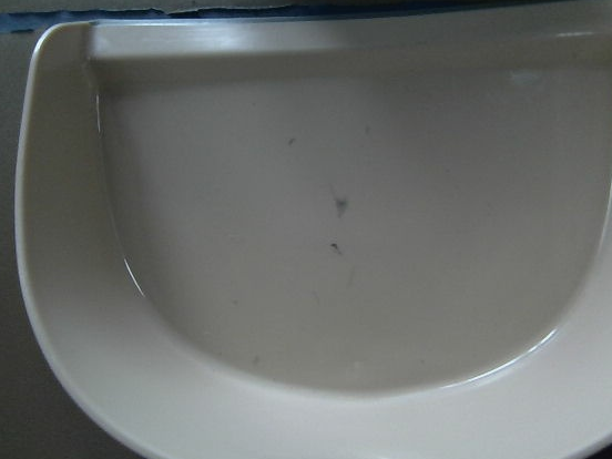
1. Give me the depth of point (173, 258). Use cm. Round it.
21 cm
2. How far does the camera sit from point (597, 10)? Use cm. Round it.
21 cm
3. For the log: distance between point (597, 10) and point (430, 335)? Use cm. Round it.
15 cm
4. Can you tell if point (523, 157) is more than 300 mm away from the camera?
nope
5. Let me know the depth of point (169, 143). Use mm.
215 mm
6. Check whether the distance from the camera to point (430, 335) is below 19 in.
yep
